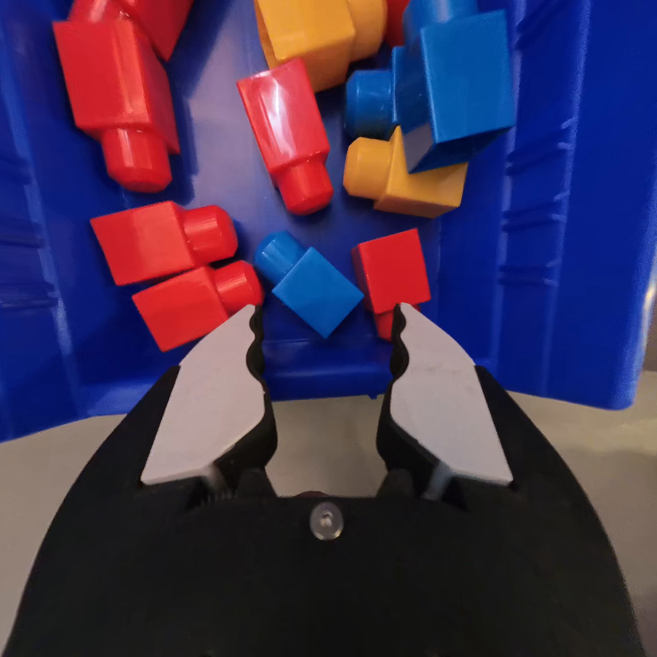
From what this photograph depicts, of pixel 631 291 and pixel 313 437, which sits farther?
pixel 313 437

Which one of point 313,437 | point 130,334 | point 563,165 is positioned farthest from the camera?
point 313,437

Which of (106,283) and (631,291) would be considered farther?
(106,283)

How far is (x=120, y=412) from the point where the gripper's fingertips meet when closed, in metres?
0.108

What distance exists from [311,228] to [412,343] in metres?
0.102

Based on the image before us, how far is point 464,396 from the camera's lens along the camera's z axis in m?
0.078

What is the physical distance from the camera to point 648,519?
0.233 metres

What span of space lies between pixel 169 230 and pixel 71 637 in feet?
0.444

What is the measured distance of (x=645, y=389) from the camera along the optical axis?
20.8 cm

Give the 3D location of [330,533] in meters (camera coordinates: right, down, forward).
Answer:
(0.000, 0.039, 0.052)

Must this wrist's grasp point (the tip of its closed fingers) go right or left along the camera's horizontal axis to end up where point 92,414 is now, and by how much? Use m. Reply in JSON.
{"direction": "left", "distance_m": 0.106}

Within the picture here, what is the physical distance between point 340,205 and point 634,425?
278mm

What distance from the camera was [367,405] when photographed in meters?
0.193

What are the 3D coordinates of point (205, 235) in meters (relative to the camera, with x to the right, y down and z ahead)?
(-0.061, -0.046, 0.136)

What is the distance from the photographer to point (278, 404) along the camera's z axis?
188 millimetres

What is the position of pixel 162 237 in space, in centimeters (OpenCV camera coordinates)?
(-7.9, -4.3, 13.1)

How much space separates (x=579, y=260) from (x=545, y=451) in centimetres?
7.0

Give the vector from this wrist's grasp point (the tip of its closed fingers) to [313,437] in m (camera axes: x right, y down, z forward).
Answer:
(-0.010, 0.087, 0.052)

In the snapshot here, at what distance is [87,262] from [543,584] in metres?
0.182

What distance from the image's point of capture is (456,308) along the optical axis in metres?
0.160

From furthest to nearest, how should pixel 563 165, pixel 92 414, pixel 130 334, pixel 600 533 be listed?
pixel 130 334 > pixel 92 414 > pixel 563 165 > pixel 600 533

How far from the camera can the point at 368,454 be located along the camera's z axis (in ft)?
0.657

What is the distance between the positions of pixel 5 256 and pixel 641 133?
0.204 meters

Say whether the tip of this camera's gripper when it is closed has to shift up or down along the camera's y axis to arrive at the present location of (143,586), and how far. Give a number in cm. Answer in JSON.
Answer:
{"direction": "down", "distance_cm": 4.9}

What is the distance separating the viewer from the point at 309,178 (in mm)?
133

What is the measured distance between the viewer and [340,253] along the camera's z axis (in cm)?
17.0

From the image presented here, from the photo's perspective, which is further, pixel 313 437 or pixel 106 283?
pixel 313 437
